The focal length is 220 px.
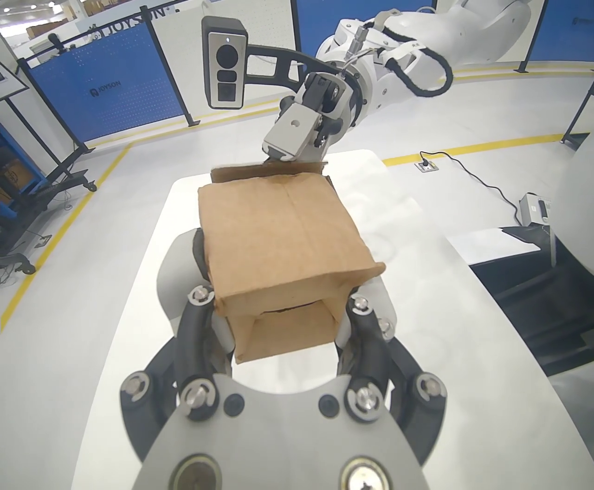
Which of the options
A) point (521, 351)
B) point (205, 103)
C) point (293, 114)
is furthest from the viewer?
point (205, 103)

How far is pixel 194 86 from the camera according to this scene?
2500 millimetres

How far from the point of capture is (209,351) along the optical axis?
0.075m

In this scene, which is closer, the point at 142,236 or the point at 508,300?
the point at 508,300

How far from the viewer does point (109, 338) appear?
1.024m

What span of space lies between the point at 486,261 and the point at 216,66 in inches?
31.21

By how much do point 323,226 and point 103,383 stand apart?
40.0cm

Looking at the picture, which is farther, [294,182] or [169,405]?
[294,182]

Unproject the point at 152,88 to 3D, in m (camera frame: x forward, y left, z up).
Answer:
(2.454, 1.521, 1.867)

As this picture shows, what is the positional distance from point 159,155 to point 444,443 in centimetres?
285.4

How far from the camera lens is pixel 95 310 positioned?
1.143 meters

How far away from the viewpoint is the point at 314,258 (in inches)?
3.60

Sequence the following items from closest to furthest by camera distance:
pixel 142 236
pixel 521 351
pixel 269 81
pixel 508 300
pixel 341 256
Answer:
pixel 341 256 < pixel 269 81 < pixel 521 351 < pixel 508 300 < pixel 142 236

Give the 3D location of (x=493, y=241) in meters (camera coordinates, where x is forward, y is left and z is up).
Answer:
(0.662, -0.659, 0.026)

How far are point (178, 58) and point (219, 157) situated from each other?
1.346m

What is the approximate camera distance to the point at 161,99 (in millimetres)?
2557

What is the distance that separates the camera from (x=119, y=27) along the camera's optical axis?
2.038 m

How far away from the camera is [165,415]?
0.067m

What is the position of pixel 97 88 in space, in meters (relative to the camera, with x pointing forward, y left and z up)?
(2.360, 2.150, 1.851)

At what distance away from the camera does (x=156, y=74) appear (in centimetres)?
234.6

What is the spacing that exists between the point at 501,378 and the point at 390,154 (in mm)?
1778

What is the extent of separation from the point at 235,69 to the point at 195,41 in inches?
116.30

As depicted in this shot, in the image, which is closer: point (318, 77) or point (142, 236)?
point (318, 77)
